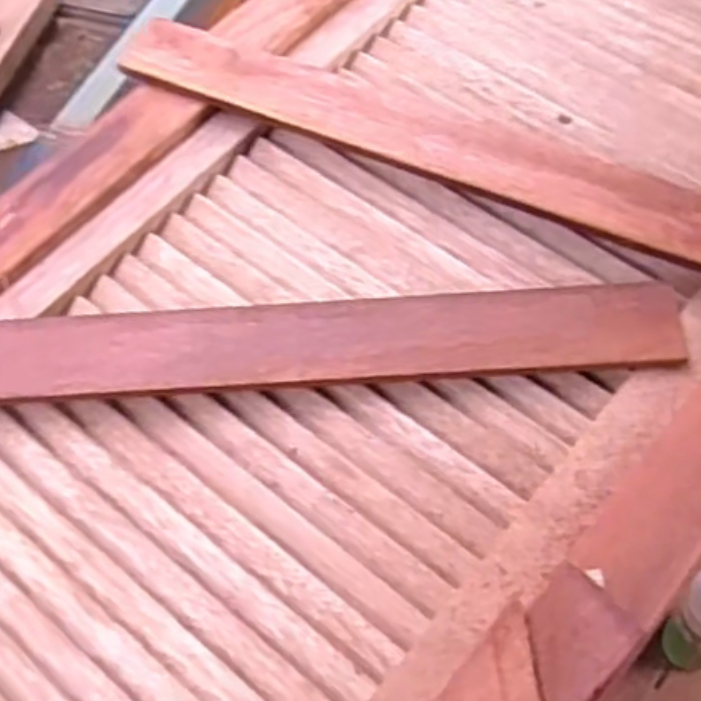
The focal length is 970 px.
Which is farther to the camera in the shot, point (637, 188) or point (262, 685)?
point (637, 188)

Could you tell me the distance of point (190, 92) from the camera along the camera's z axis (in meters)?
0.81

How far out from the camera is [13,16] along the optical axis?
90.47 inches

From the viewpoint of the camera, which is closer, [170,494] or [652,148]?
[170,494]

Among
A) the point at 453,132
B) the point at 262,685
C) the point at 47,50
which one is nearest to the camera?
the point at 262,685

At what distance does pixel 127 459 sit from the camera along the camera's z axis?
693 millimetres

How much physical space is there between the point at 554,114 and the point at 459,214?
123 millimetres

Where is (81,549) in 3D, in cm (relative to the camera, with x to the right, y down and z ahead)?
(-18.1, 13.4, 66.5)

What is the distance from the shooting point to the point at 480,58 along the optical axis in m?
0.83

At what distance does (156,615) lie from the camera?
2.093ft

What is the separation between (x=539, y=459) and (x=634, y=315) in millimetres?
124

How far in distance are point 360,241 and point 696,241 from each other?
0.25m

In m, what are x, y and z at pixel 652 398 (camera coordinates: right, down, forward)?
(0.207, 0.033, 0.653)

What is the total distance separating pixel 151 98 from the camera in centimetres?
81.0

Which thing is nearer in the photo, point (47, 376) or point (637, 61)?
point (47, 376)

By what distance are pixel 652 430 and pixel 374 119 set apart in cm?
32.6

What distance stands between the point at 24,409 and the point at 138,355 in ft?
0.33

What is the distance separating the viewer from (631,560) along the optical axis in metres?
0.58

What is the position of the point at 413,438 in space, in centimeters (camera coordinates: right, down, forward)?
(4.4, 6.2, 67.4)

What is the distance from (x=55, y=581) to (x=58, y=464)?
0.08m

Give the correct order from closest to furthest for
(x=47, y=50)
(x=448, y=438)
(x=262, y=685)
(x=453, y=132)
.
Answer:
(x=262, y=685) → (x=448, y=438) → (x=453, y=132) → (x=47, y=50)

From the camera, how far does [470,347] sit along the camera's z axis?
670 millimetres

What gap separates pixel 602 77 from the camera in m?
0.80
